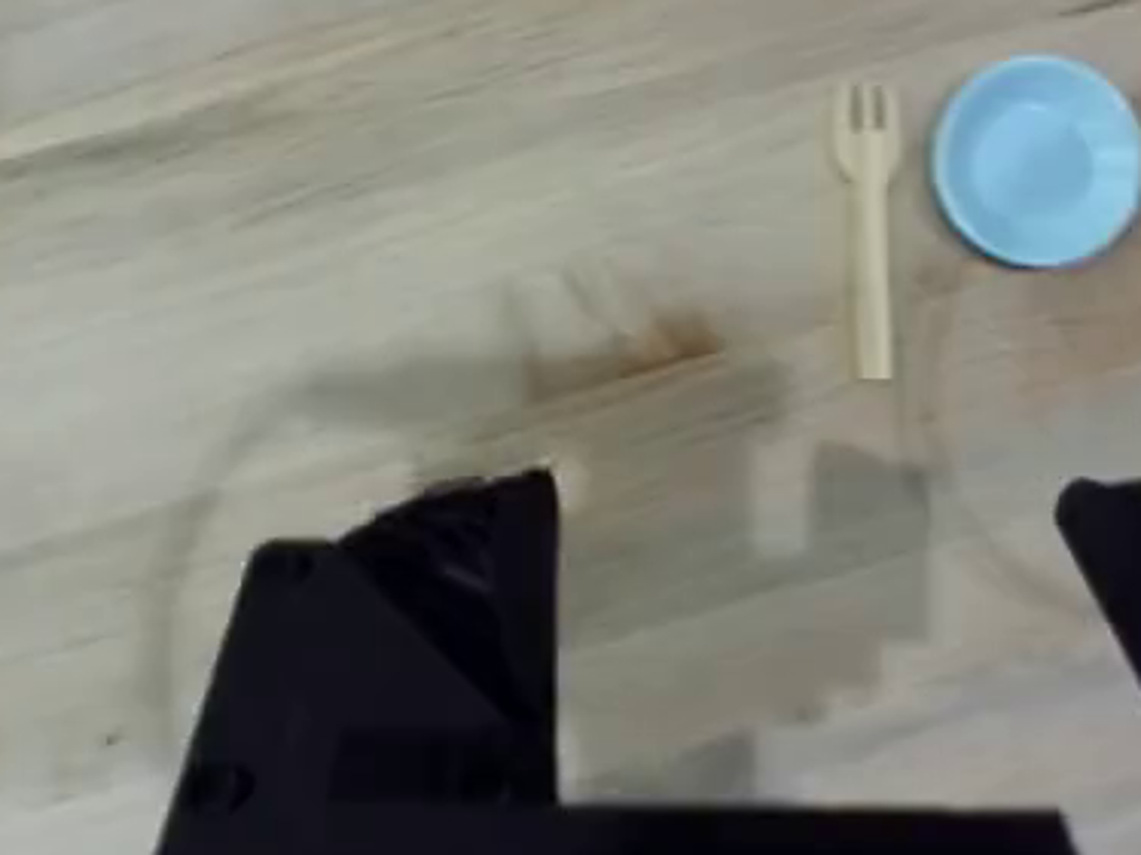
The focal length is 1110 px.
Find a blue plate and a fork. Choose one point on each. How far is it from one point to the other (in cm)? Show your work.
Blue plate: at (1041, 138), depth ≈ 41.7 cm
Fork: at (864, 105), depth ≈ 41.8 cm
Difference across the image ≈ 6.8 cm
Depth difference = 41.8 − 41.7 = 0.1 cm
Total distance = √(difference across the image² + depth difference²) = √(6.8² + 0.1²) = 6.8 cm
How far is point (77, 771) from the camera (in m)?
0.40
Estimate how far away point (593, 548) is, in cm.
40.9
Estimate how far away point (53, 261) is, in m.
0.41
